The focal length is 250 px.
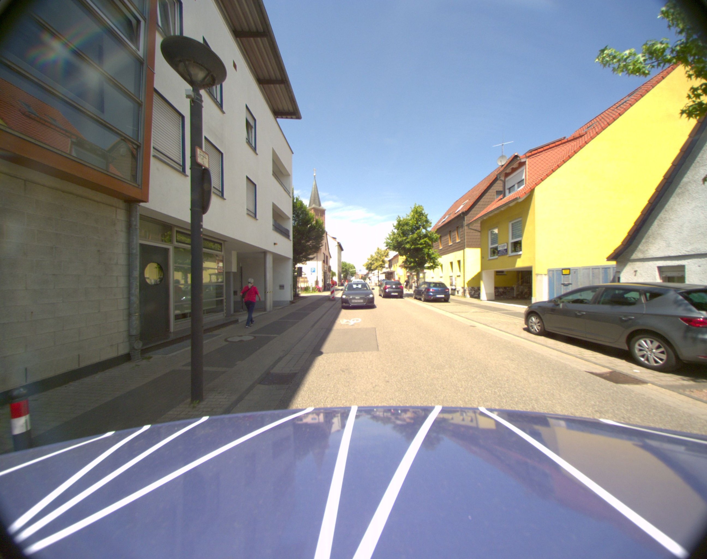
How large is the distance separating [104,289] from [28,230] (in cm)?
125

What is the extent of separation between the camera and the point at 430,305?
50.4 ft

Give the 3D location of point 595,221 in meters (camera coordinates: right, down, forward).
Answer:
(11.71, -2.93, 12.06)

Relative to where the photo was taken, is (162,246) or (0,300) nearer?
(0,300)

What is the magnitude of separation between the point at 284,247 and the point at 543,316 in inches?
487

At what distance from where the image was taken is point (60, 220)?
3613 millimetres

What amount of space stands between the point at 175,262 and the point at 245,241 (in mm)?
2749

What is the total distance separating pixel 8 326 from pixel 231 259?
9189mm

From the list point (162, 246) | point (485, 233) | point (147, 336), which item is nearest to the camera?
point (147, 336)

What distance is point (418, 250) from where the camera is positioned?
21307mm

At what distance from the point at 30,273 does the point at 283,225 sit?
13009 mm

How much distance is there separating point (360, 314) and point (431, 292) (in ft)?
22.0

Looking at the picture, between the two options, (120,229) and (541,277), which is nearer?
(120,229)

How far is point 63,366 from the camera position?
3.62 metres

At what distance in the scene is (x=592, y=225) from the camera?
12.1 metres

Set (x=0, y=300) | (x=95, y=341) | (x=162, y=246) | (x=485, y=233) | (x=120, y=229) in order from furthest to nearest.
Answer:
(x=485, y=233), (x=162, y=246), (x=120, y=229), (x=95, y=341), (x=0, y=300)

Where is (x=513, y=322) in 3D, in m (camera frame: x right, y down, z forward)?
(5.89, 1.49, 9.23)

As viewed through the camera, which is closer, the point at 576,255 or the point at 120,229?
the point at 120,229

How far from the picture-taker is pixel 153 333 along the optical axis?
5956 mm

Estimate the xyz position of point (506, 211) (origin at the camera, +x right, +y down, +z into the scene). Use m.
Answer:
(8.93, -4.14, 14.61)

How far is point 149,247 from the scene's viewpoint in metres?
5.85

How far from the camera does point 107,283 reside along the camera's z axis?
4.27 m

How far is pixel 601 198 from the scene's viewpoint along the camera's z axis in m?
12.1
